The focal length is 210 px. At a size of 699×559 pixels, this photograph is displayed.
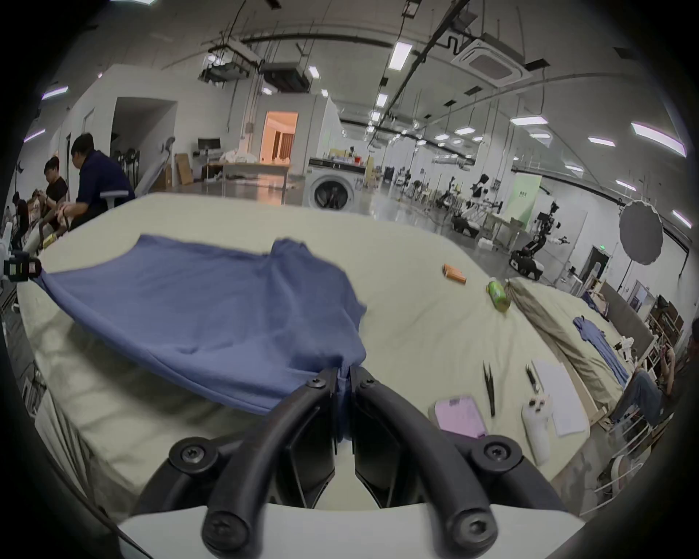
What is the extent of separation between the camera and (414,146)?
6.380m

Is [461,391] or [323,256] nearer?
[461,391]

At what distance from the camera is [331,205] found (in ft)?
7.117

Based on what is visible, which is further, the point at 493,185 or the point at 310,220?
the point at 493,185

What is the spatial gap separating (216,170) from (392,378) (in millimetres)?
6659

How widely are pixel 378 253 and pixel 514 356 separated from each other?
1.639 ft

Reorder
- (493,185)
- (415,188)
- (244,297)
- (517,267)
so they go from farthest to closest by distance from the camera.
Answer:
(415,188) → (493,185) → (517,267) → (244,297)

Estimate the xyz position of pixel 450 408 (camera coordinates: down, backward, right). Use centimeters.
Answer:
(18.0, -23.3, 14.1)

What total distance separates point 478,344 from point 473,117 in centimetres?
867.7

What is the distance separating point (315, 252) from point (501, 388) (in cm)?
55.4

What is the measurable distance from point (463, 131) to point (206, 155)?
8.621 metres

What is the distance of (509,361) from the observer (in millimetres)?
337

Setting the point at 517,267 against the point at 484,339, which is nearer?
the point at 484,339

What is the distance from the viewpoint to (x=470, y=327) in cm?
42.1

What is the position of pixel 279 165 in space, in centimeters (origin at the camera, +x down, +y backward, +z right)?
(-115.0, -179.6, -69.9)

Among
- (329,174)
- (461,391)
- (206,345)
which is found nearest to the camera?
(206,345)

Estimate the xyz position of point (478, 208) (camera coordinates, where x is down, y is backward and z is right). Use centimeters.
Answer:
(-167.6, -406.7, 301.3)

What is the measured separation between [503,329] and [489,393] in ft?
0.807

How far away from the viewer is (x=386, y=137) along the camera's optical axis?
6.369 metres

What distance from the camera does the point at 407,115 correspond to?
622.1 cm

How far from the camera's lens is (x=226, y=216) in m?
0.713

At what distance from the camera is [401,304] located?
0.445 meters

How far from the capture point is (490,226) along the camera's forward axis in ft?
17.296
